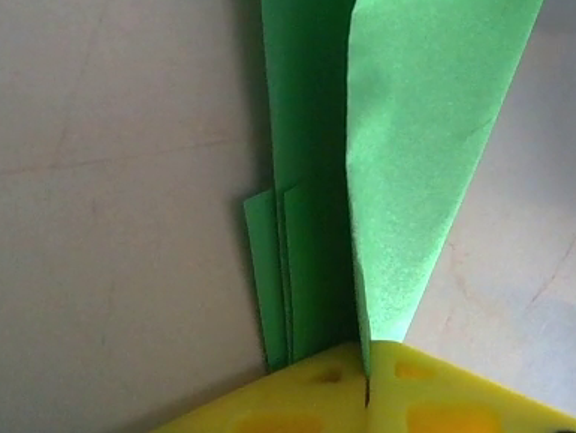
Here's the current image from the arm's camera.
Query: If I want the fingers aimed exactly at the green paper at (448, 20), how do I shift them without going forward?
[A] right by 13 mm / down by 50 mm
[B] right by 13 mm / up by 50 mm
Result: B
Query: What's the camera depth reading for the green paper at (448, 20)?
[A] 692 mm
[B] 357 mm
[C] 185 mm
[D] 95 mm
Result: D
